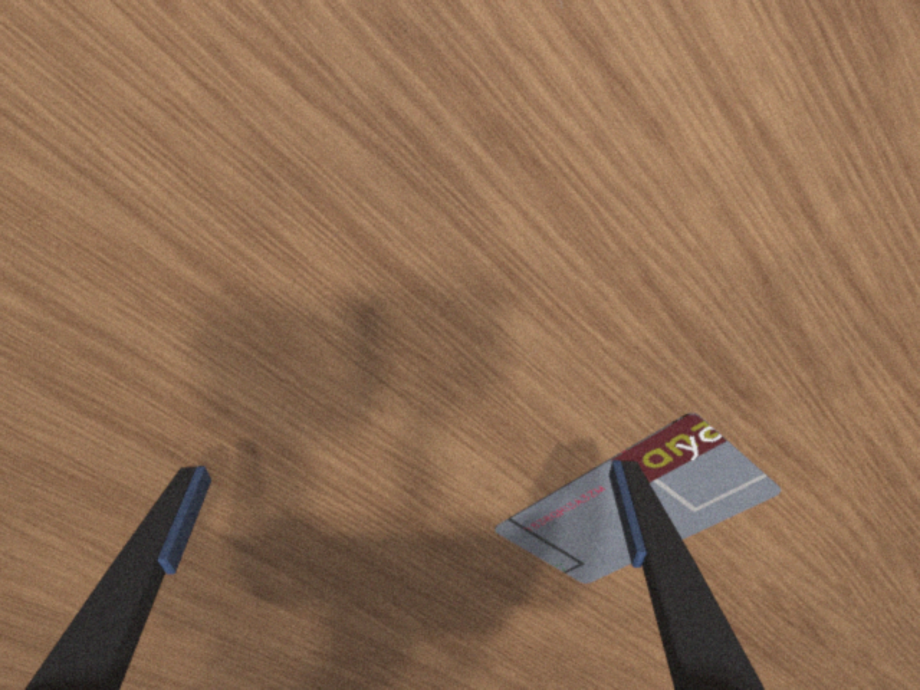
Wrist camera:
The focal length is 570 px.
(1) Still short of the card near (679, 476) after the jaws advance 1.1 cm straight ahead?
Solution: yes
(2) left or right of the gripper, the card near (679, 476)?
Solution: right
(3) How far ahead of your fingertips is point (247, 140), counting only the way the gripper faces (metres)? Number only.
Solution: 0.04
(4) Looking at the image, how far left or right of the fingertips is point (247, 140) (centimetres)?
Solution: 3 left
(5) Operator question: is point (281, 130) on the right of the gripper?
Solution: no
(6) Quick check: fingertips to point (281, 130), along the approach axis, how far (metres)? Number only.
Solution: 0.03
